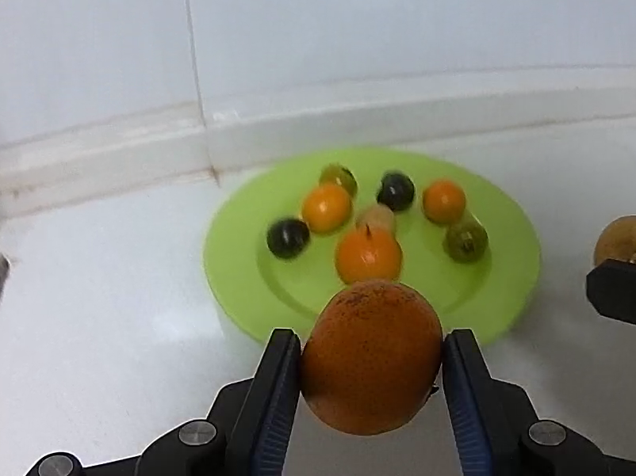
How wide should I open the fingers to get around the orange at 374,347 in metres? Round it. about 0.03 metres
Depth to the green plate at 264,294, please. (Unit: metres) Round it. about 0.28 metres
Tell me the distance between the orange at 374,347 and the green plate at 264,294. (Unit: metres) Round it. about 0.19 metres
